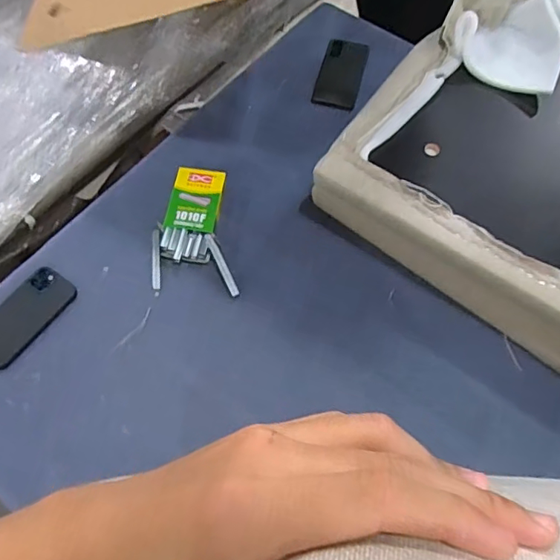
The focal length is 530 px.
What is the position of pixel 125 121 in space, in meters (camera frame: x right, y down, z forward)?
(-0.274, -0.282, 0.935)

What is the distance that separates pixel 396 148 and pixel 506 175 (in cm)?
15.4

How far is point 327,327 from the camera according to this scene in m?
0.741

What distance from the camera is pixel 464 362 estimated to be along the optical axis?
703mm

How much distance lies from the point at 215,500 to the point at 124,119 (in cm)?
88.8

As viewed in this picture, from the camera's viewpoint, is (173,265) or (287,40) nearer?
(173,265)

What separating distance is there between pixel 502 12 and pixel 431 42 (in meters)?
0.108

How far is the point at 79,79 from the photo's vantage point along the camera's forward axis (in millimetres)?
958

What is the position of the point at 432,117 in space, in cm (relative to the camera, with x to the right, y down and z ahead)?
(21.5, -22.8, 74.1)

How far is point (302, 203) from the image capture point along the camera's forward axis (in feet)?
2.752

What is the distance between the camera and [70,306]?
74.9cm

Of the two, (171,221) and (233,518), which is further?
(171,221)

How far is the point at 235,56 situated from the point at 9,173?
0.503m

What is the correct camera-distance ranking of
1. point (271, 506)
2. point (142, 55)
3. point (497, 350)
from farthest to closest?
point (142, 55) > point (497, 350) > point (271, 506)

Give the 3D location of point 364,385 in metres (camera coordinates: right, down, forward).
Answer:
(0.112, 0.140, 0.700)

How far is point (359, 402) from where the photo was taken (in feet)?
2.258

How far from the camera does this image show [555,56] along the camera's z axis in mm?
733

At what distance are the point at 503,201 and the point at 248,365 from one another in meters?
0.409

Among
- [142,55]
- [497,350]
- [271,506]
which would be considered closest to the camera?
[271,506]

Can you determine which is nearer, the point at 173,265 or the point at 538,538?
the point at 538,538

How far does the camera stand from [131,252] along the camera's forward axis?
77.9 centimetres

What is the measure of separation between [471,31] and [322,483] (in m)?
0.762

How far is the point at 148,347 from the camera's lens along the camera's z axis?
0.727 meters
